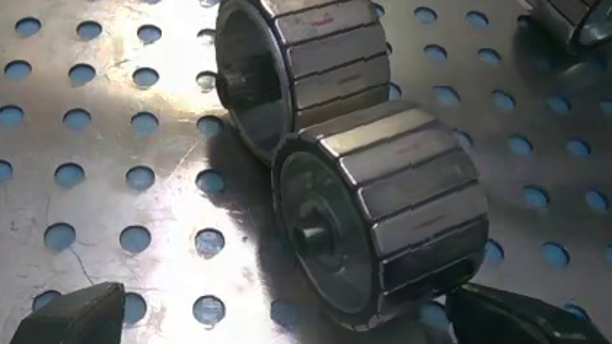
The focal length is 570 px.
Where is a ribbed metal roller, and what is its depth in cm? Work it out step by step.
Location: (300, 41)
Opposite edges: (218, 93), (375, 9)
Size in the image = sqrt((375 - 218)^2 + (93 - 9)^2) = 178 px
Real size: about 3.7 cm
Depth = focal length * real size / size in the image = 570 * 3.7 / 178 = 11.8 cm
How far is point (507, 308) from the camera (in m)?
0.087
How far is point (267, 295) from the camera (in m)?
0.117
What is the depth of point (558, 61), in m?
0.158
